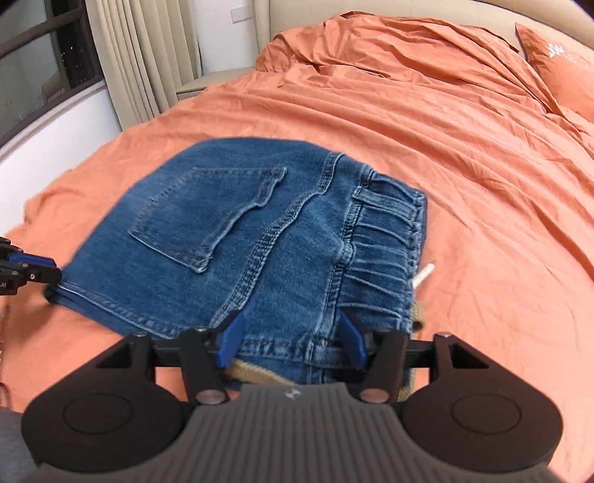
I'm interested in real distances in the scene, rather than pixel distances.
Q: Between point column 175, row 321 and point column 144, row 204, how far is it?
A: That's roughly 15.9 centimetres.
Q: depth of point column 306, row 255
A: 18.1 centimetres or so.
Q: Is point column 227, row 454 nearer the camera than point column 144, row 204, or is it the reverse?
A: The nearer one is point column 227, row 454.
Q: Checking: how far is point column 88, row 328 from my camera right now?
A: That's 19.1 centimetres.
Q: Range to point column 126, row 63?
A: 82.5 centimetres from the camera.
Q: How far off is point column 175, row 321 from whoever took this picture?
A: 16.2 centimetres, roughly.
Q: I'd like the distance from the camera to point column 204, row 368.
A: Roughly 6.8 centimetres.
